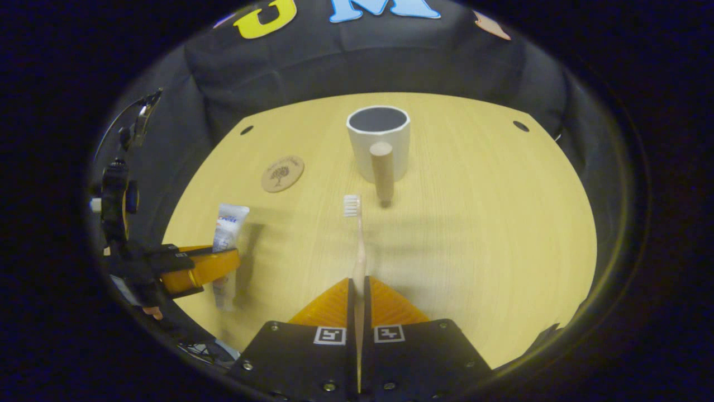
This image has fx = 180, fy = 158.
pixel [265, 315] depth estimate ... 17 centimetres
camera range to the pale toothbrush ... 15 centimetres
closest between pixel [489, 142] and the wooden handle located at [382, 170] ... the wooden handle located at [382, 170]
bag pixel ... not in the image
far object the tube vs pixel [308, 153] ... pixel [308, 153]
